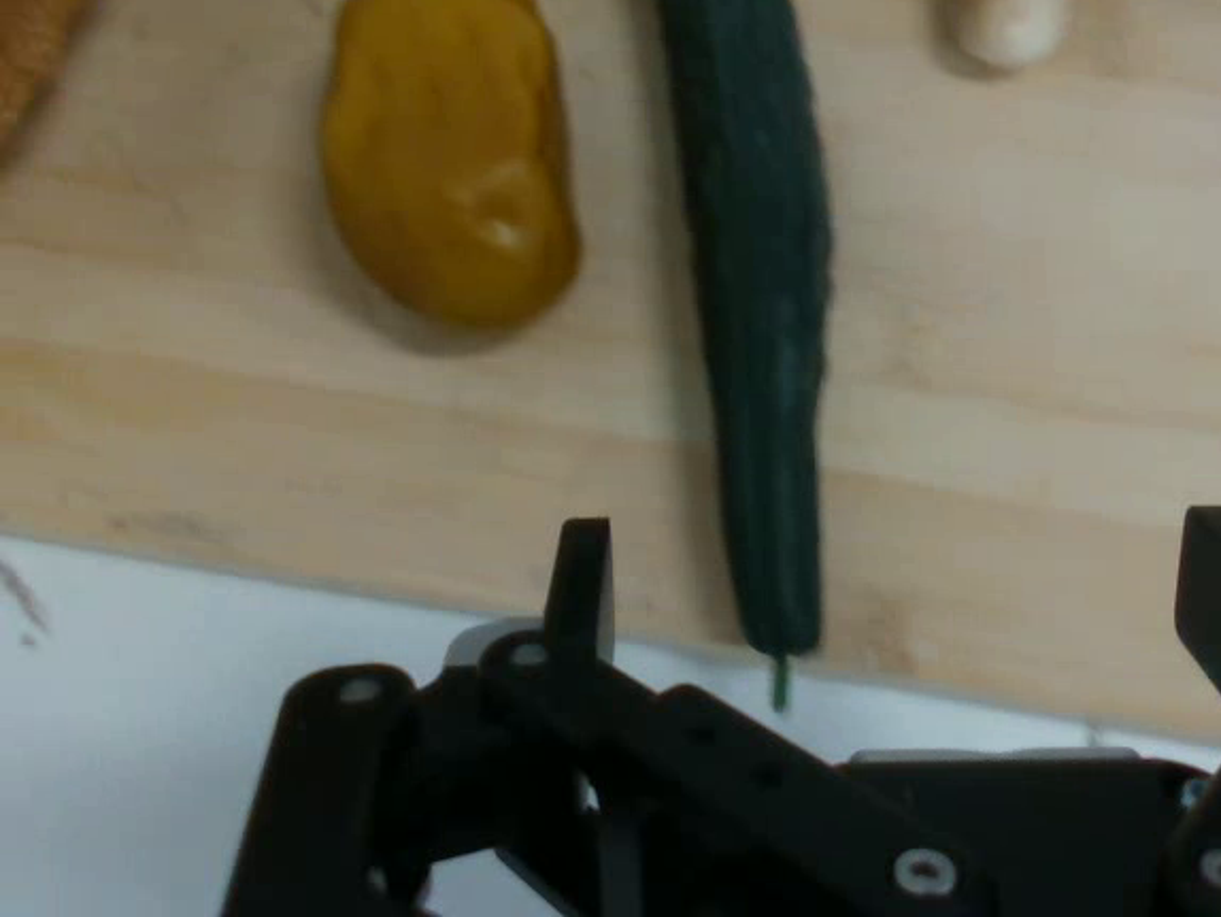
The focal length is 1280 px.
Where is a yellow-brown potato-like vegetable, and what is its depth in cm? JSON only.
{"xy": [441, 120], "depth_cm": 28.7}
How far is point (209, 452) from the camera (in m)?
0.309
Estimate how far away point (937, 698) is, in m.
0.299
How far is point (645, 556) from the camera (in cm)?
30.4
